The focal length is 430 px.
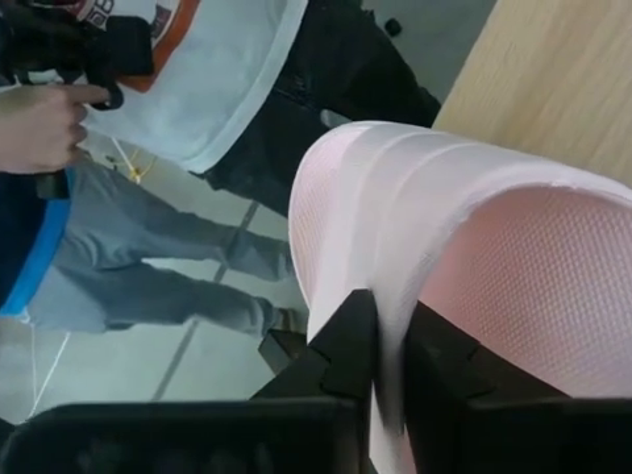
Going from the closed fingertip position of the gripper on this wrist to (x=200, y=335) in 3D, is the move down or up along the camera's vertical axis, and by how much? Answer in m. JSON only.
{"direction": "down", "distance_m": 0.427}

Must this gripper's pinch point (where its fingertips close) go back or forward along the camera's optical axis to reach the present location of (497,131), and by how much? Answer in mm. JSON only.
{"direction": "forward", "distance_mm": 58}

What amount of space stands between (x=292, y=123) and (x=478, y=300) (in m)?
0.673

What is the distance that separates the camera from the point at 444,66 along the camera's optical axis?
1.400 meters

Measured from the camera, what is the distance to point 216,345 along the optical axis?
6.186ft

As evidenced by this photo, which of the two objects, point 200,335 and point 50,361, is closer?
point 200,335

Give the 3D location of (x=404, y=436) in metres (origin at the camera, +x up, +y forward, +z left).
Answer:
(-0.041, 0.086, -0.018)

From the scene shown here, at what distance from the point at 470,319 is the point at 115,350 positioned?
8.761 ft

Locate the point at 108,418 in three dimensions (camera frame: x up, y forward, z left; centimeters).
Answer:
(-1.5, 3.6, 1.7)

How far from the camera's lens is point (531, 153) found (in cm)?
15.3

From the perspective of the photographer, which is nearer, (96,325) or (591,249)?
(591,249)

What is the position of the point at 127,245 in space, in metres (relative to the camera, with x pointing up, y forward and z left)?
(-0.019, 1.009, 0.428)

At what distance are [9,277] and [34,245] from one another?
7.4 cm

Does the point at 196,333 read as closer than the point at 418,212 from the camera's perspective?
No

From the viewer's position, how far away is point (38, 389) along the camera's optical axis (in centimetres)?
293.2

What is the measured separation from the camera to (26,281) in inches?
35.30

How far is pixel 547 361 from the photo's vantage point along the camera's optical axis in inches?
5.22

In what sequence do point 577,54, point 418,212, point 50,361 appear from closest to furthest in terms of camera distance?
point 418,212, point 577,54, point 50,361

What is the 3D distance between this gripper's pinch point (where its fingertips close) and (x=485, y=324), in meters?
0.052

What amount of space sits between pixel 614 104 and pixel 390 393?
12.5 cm

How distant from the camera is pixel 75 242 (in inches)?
37.05

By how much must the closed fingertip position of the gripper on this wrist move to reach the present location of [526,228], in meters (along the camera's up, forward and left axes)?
(0.020, 0.022, -0.048)

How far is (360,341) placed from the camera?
7.6cm

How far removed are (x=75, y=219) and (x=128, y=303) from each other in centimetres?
23.6

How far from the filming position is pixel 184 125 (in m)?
0.668

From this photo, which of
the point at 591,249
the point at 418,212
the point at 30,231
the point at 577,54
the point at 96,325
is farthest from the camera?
the point at 96,325

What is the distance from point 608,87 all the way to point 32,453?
0.175 metres
